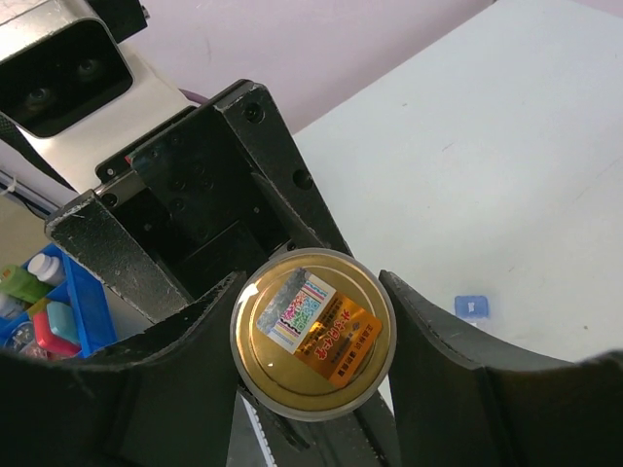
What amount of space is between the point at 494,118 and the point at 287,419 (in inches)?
24.88

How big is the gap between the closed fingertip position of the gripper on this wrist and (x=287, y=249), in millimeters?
48

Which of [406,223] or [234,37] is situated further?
[234,37]

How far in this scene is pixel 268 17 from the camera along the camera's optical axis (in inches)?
25.60

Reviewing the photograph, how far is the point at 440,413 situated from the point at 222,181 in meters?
0.134

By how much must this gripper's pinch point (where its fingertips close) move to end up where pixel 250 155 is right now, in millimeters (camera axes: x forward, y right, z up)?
(10, -26, 51)

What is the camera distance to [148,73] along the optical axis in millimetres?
161

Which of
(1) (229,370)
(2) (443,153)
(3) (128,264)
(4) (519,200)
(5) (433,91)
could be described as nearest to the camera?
(1) (229,370)

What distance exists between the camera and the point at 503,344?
0.257ft

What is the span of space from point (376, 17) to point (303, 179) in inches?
27.87

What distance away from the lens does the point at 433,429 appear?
81 millimetres

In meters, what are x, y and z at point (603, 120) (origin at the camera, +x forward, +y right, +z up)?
(0.561, 0.428, 0.172)

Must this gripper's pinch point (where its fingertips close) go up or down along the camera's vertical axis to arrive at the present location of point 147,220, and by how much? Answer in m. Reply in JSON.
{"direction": "up", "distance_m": 0.024}

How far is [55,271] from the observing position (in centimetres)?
69.1

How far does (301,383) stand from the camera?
10.5cm

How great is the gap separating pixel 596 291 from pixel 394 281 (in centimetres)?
45.2

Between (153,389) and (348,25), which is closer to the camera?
(153,389)

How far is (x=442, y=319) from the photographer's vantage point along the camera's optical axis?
0.311 feet

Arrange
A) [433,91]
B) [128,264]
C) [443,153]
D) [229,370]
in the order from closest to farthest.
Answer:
1. [229,370]
2. [128,264]
3. [443,153]
4. [433,91]

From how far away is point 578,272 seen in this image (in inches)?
18.44

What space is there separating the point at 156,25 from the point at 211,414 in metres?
0.655

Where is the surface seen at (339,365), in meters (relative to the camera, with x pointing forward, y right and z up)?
(0.107, 0.007, -0.036)

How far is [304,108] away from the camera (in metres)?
0.804

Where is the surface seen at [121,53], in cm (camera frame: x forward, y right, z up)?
(14.3, -7.4, 6.9)

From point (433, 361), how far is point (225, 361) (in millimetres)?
59

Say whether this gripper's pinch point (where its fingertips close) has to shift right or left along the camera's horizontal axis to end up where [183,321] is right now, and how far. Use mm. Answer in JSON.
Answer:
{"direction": "left", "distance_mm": 32}

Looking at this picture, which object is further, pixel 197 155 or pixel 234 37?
pixel 234 37
